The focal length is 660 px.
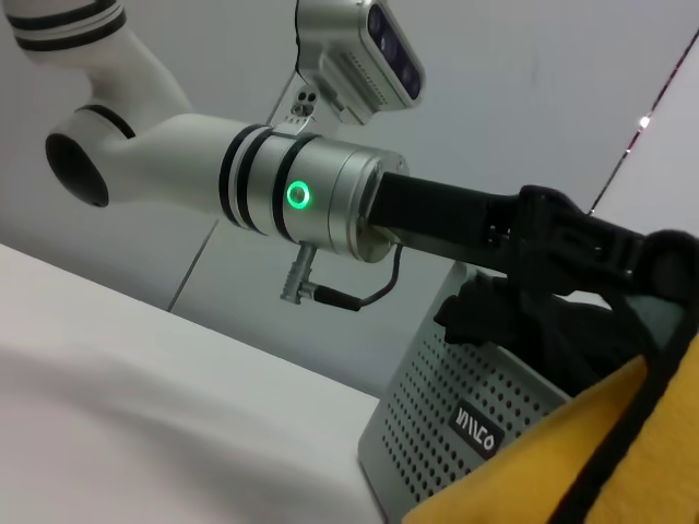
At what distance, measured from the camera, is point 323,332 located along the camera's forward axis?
78.5 cm

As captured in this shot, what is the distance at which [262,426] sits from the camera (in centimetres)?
55.0

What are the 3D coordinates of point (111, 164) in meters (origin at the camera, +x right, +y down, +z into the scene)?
(-0.141, -0.058, 0.385)

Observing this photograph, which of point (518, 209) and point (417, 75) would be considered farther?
point (417, 75)

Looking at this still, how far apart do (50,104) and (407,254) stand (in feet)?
1.33

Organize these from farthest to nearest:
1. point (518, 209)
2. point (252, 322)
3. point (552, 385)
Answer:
point (252, 322)
point (552, 385)
point (518, 209)

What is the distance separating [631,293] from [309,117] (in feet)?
0.65

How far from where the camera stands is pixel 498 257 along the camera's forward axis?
0.32 metres

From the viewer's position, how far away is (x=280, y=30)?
665 millimetres

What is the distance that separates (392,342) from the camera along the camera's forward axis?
2.671 ft

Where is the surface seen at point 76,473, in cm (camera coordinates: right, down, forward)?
(-14.7, 11.0, 35.1)

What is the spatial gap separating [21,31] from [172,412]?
26.8cm

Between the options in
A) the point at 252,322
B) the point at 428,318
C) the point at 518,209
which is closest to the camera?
the point at 518,209

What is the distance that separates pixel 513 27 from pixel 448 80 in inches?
3.59

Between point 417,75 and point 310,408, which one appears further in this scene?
point 310,408

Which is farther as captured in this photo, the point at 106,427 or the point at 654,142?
the point at 654,142

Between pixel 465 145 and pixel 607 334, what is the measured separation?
35.8cm

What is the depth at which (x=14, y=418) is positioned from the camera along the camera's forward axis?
366 mm

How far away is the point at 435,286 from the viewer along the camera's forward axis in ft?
2.64

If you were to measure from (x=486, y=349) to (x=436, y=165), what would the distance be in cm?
33.7

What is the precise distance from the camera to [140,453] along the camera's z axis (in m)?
0.40

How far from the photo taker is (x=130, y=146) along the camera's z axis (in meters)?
0.38

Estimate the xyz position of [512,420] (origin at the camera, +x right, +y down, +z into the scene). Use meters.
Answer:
(0.098, 0.099, 0.417)
